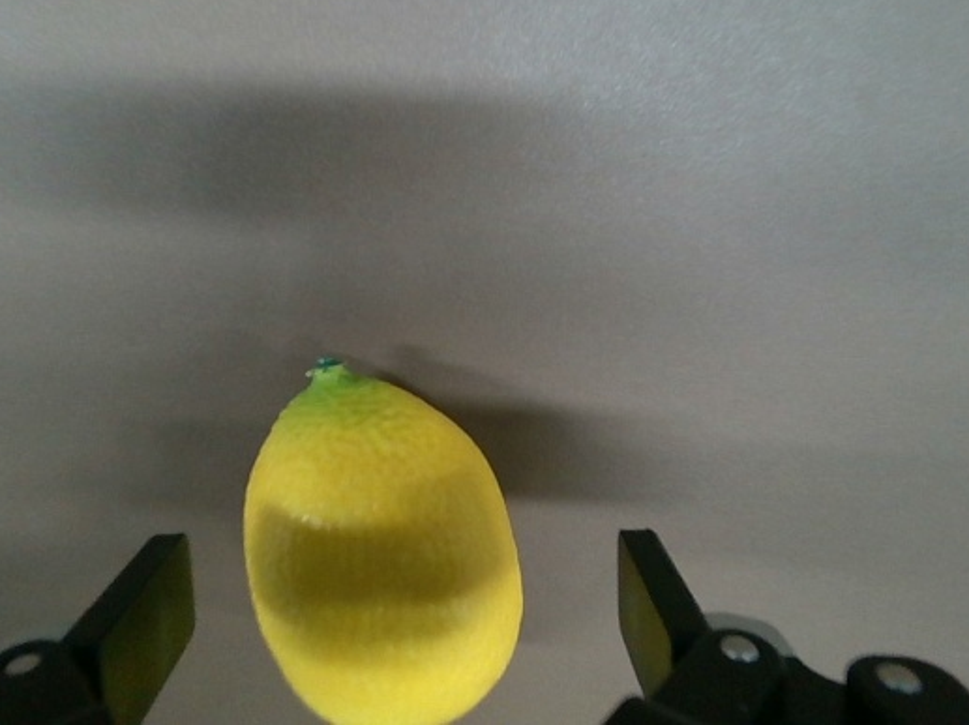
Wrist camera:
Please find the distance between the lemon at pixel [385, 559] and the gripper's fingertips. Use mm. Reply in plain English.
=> The straight-line distance between the gripper tips and the lemon at pixel [385, 559] is 12 millimetres.
